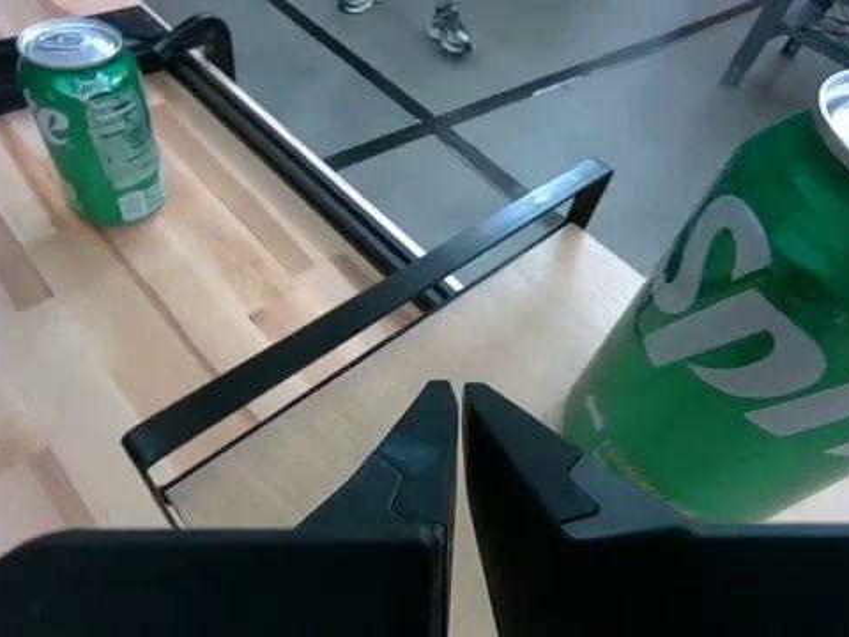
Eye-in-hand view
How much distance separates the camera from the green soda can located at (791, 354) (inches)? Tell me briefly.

I'd say 4 inches.

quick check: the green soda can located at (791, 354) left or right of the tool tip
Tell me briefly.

Right, that's it.

